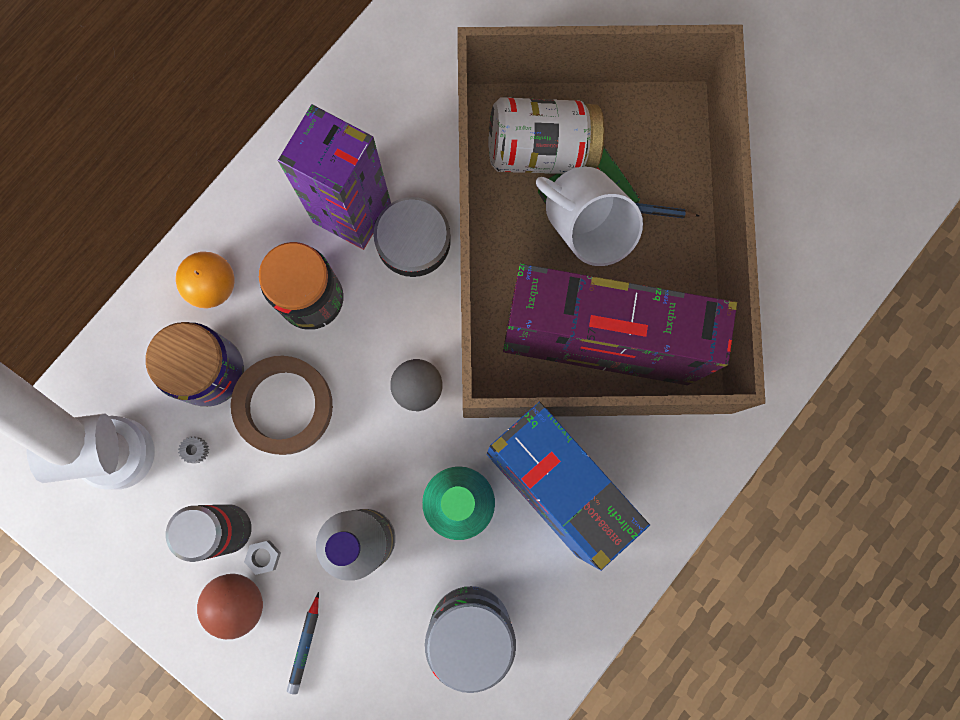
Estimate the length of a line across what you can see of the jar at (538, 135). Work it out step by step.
True size ≈ 12.0 cm
Edge pixels: (489, 133), (603, 138)
Apparent size = √((603 - 489)² + (138 - 133)²) = 114 px
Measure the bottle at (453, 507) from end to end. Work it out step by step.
True size ≈ 6.8 cm
Edge pixels: (433, 529), (484, 477)
Apparent size = √((484 - 433)² + (529 - 477)²) = 73 px
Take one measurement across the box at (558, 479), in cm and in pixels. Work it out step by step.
True size ≈ 14.8 cm
Edge pixels: (511, 426), (622, 550)
Apparent size = √((622 - 511)² + (550 - 426)²) = 166 px
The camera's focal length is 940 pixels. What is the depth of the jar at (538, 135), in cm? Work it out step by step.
Depth = focal length · true size / apparent size = 940 · 12.0 / 114 = 98.9 cm
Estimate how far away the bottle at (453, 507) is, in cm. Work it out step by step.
Depth = focal length · true size / apparent size = 940 · 6.8 / 73 = 87.6 cm
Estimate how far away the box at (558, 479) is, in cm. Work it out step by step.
Depth = focal length · true size / apparent size = 940 · 14.8 / 166 = 83.8 cm
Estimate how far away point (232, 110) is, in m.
1.43
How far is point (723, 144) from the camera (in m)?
1.03
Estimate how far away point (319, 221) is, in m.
1.04
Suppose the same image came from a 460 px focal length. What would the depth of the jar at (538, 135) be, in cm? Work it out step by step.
Depth = focal length · true size / apparent size = 460 · 12.0 / 114 = 48.4 cm
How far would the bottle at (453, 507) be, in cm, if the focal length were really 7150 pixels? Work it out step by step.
Depth = focal length · true size / apparent size = 7150 · 6.8 / 73 = 666.0 cm
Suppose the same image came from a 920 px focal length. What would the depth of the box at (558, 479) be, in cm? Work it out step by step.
Depth = focal length · true size / apparent size = 920 · 14.8 / 166 = 82.0 cm
